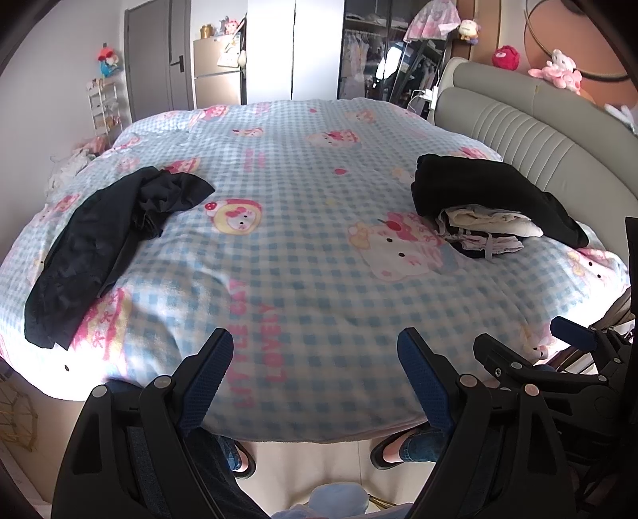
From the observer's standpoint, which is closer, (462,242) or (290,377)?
(290,377)

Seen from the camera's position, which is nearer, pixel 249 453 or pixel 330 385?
pixel 330 385

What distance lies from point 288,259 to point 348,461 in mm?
612

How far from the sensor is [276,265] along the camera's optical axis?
1.249 ft

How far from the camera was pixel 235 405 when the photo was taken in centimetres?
24.1

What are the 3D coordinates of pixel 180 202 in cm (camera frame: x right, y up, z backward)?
(-29.8, 14.2, -46.9)

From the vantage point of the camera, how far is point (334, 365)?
0.276m

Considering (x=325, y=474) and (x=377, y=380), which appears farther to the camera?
(x=325, y=474)

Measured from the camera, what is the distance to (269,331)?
299 millimetres

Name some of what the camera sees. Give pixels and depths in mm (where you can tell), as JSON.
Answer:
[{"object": "crumpled black garment", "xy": [107, 239]}, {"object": "padded grey headboard", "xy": [530, 132]}, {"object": "bed", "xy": [302, 279], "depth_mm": 364}]

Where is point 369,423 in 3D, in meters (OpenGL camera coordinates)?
(0.064, -0.187, -0.245)

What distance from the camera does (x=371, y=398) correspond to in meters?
0.255

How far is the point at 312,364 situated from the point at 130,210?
445mm

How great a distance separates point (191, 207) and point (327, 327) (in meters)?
0.403

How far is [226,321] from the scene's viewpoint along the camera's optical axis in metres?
0.301

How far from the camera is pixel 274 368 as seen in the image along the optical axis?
0.877 feet

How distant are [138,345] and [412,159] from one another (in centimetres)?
87.4

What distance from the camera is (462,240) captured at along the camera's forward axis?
1.403ft
